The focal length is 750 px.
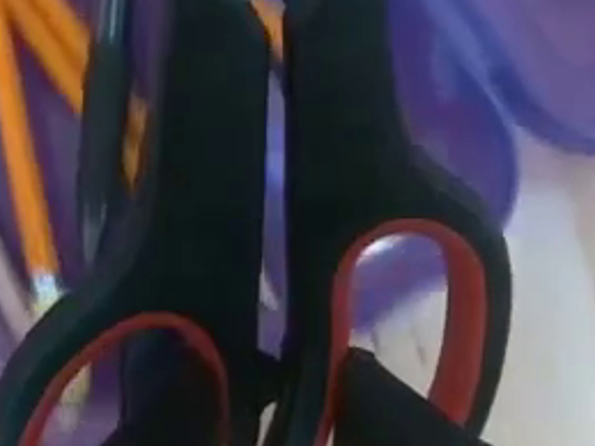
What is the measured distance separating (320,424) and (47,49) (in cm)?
13.6

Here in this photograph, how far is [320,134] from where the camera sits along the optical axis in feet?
0.290

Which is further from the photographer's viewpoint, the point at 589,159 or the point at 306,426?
the point at 589,159

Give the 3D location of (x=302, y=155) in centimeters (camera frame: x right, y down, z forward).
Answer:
(0.0, -0.8, 8.9)

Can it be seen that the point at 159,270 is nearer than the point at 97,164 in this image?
Yes

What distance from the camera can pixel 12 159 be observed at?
17.7 centimetres

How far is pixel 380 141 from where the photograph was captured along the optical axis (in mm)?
91

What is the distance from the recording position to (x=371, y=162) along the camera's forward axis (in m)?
0.091

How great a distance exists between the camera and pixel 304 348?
95 millimetres

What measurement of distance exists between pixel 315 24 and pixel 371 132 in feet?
0.047

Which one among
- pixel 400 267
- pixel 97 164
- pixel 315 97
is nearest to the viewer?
pixel 315 97

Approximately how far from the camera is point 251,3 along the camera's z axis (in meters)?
0.084

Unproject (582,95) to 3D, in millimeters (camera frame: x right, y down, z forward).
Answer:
(68, -31, 193)

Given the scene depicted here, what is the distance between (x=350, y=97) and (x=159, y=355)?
39mm

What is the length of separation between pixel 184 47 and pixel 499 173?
0.391ft

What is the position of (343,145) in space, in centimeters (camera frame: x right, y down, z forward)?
(0.5, -0.9, 9.0)

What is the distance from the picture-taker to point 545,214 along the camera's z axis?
0.197m

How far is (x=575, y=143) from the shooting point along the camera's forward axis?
190mm

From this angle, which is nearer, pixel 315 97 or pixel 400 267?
pixel 315 97

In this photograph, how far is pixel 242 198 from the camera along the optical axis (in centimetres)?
8.8

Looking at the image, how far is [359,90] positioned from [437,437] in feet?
0.128

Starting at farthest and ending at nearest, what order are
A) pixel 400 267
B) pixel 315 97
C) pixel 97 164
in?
pixel 400 267 → pixel 97 164 → pixel 315 97
